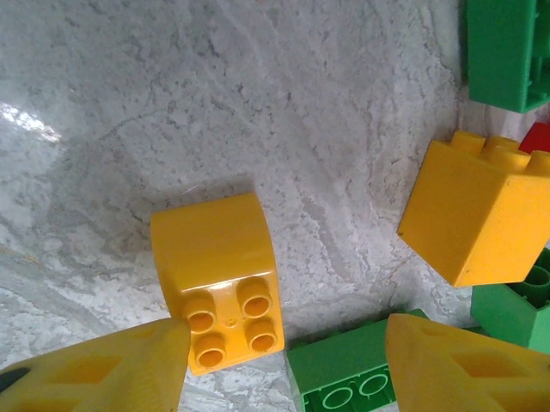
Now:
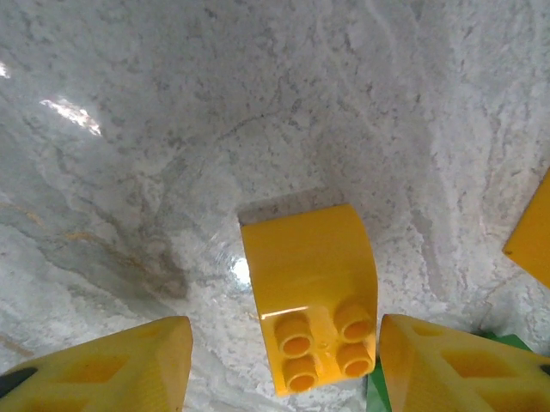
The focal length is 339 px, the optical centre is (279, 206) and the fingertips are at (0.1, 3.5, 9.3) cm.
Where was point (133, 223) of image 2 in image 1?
[25, 222]
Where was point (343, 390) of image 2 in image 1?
[267, 372]
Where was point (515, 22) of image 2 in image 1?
[367, 27]
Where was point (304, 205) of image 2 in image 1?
[195, 198]
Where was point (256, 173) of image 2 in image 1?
[143, 170]
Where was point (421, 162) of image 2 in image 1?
[303, 154]
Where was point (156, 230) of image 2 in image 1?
[51, 228]
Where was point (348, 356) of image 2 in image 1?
[254, 332]
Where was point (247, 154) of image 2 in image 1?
[131, 153]
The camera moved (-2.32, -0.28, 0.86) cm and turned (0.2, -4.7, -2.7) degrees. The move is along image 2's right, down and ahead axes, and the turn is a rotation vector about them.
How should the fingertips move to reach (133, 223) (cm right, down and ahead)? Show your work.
In image 1: (25, 222)
Lens distortion: small
Corrected for the turn = (25, 222) rotated by (-0.2, 4.7, 2.7) degrees = (66, 212)
Shift in x = 66 − 133 = -67 px
Pixels from centre = 66 − 279 = -213 px
Depth = (focal length × move right − pixels from centre × move ahead) ÷ shift = (339 × (-2.32) − (-213) × 0.86) ÷ (-67) = (-786.48 − (-183.18)) ÷ (-67) = -603.3 ÷ (-67) = 9.0 cm
Right of the camera = (x − centre x) × depth ÷ focal length = (133 − 279) × 9.0 ÷ 339 = -3.9 cm
Down from the camera = (y − centre y) × depth ÷ focal length = (223 − 206) × 9.0 ÷ 339 = 0.5 cm
From the fingertips = (right, down, depth) − fingertips = (-3.9, 0.5, 9.0) − (0.1, 3.5, 9.3) = (-4.0, -3.0, -0.3) cm
Between the fingers? no
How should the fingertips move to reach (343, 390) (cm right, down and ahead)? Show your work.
In image 1: (267, 372)
Lens distortion: small
Corrected for the turn = (267, 372) rotated by (-0.2, 4.7, 2.7) degrees = (287, 373)
Shift in x = 287 − 343 = -56 px
Pixels from centre = 287 − 279 = 8 px
Depth = (focal length × move right − pixels from centre × move ahead) ÷ shift = (339 × (-2.32) − 8 × 0.86) ÷ (-56) = (-786.48 − 6.88) ÷ (-56) = -793.36 ÷ (-56) = 14.2 cm
Right of the camera = (x − centre x) × depth ÷ focal length = (343 − 279) × 14.2 ÷ 339 = 2.7 cm
Down from the camera = (y − centre y) × depth ÷ focal length = (390 − 206) × 14.2 ÷ 339 = 7.7 cm
From the fingertips = (right, down, depth) − fingertips = (2.7, 7.7, 14.2) − (0.1, 3.5, 9.3) = (2.6, 4.2, 4.9) cm
Between the fingers? no
